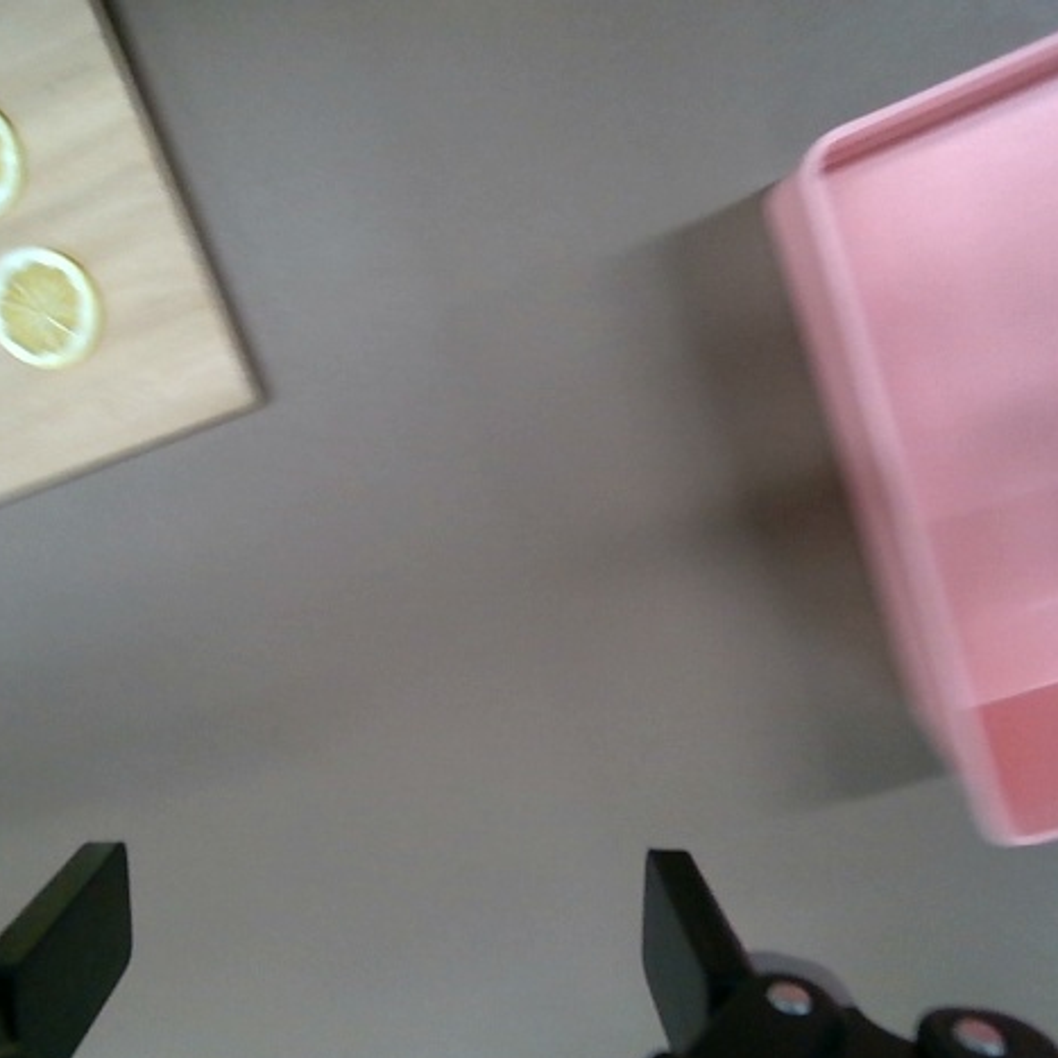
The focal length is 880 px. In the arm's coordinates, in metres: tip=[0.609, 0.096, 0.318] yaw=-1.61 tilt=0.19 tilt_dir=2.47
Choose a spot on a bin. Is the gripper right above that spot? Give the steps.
Bin: at (1011, 454)
Where the gripper would land: (493, 499)
Gap right in the image: about 0.262 m
Gap up in the image: about 0.028 m
Image right, in the arm's axes = (cos(yaw), sin(yaw)) = (cos(-1.61), sin(-1.61)) = (-0.039, -0.999)
Image up, in the arm's axes = (-sin(yaw), cos(yaw)) = (0.999, -0.039)
Move = gap right * image right + gap up * image up = 0.262 * (-0.039, -0.999) + 0.028 * (0.999, -0.039) = (0.018, -0.263) m
New position = tip + move = (0.609, 0.096) + (0.018, -0.263) = (0.627, -0.167) m
Length of the move = sqrt(0.018^2 + (-0.263)^2) = 0.264 m
Lined up (within 0.02 m)? 0.264 >= 0.02, so no
